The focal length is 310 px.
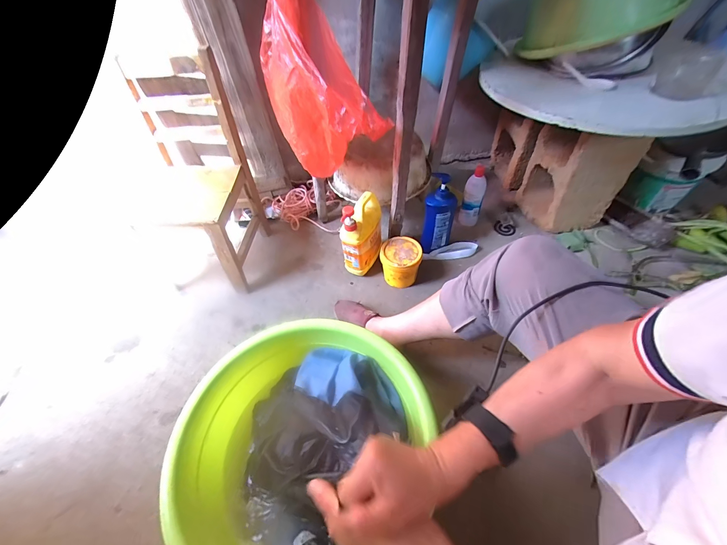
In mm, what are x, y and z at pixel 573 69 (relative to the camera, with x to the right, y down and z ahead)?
(477, -461, 702)

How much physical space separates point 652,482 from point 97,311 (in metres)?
1.172

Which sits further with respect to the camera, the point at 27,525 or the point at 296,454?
the point at 27,525

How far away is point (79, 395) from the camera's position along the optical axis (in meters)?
0.749

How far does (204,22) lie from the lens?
2.480 ft

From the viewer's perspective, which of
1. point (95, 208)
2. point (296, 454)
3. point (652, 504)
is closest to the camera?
point (652, 504)

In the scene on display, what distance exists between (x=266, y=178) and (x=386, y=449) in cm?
95.7

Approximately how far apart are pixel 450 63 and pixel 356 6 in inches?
12.24

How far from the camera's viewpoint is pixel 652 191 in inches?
35.38

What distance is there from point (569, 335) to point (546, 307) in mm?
49

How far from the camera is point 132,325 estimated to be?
0.853 metres

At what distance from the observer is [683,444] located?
0.980 ft

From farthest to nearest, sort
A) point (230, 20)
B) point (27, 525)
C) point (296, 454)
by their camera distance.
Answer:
point (230, 20) > point (27, 525) > point (296, 454)

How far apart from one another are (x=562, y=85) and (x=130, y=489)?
126.8 cm

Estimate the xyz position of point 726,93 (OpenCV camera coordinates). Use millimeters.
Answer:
(722, -356, 615)

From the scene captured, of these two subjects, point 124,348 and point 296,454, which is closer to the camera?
point 296,454

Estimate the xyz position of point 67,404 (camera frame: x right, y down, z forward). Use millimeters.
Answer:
(-703, 314, 736)

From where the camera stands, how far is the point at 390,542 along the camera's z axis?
0.924 feet

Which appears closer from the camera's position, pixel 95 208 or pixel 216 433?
pixel 216 433

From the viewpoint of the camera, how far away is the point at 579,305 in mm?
409

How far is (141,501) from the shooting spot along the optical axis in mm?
602

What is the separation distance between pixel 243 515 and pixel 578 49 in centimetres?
113.2

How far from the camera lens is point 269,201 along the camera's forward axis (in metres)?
1.105
